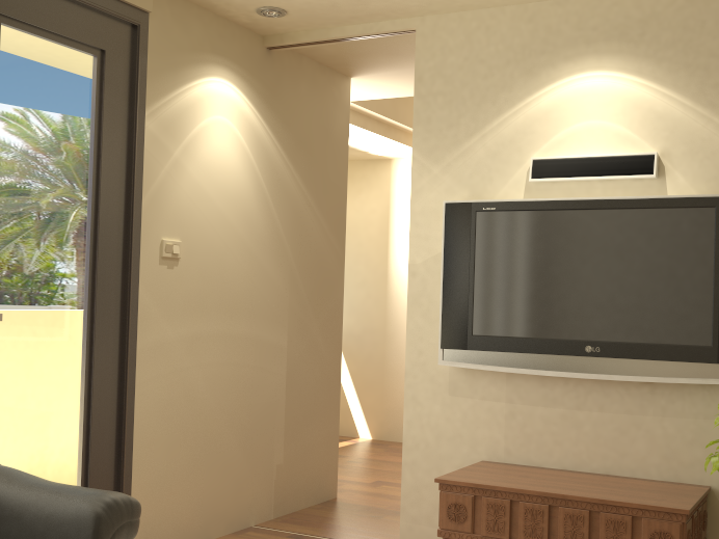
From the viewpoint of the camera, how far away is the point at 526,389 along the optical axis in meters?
4.13

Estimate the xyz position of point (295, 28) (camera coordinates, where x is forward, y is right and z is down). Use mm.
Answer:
(4770, -326, -1235)

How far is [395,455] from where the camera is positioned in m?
7.31

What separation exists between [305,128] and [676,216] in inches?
91.5

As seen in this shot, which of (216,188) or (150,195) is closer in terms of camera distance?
(150,195)

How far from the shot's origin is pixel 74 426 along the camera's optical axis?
3.87 m

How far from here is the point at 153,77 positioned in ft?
13.8

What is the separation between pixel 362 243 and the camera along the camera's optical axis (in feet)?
27.2

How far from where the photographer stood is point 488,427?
166 inches

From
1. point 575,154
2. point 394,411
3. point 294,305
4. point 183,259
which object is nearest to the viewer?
point 575,154

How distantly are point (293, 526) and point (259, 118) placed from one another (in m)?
2.17

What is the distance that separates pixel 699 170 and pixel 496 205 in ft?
2.87

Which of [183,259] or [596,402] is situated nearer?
[596,402]

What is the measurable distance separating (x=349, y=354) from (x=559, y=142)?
451 centimetres

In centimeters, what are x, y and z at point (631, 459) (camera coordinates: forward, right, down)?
(389, 116, 81)

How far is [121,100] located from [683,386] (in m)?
2.69

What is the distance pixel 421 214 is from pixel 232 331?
3.77 feet

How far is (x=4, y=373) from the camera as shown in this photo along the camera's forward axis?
357 cm

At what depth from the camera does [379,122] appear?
707cm

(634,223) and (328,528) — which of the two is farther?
(328,528)

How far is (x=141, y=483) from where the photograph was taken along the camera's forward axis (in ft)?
13.6

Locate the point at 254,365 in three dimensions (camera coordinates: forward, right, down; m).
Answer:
(4.89, -0.56, 0.51)

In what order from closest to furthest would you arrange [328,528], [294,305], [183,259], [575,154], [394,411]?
[575,154] → [183,259] → [328,528] → [294,305] → [394,411]
